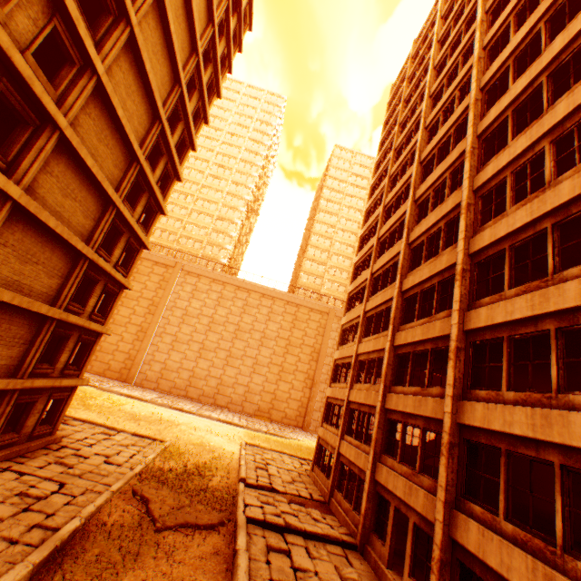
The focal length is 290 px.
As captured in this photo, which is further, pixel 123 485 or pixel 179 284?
pixel 179 284

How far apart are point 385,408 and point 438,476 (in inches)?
195

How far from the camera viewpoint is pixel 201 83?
815 inches

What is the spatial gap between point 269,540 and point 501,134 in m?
19.1

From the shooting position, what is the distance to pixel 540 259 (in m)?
10.6

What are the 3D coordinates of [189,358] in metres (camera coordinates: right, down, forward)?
(-14.42, 9.63, 41.38)

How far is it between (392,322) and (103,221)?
15.6 m

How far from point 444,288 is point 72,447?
70.6ft

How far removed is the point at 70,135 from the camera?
427 inches

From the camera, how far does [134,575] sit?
8.19m

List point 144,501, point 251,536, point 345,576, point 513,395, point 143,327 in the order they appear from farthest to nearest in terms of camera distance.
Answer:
point 143,327 → point 144,501 → point 251,536 → point 345,576 → point 513,395

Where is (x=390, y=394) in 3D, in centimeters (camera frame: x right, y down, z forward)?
(469, 486, 1357)

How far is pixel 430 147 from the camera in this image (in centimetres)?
1759

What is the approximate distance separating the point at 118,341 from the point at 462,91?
45.6 m

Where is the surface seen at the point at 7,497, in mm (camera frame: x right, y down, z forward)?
(-9712, 7124, 9977)

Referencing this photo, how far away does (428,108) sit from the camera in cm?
2025

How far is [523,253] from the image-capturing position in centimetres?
1053

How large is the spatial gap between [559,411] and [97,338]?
68.4 feet

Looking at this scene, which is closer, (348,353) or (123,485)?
(123,485)

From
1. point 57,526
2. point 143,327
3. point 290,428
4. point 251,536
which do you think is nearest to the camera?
point 57,526

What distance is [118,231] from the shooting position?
16.5 metres

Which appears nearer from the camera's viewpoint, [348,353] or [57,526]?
[57,526]

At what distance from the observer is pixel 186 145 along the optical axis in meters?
21.8
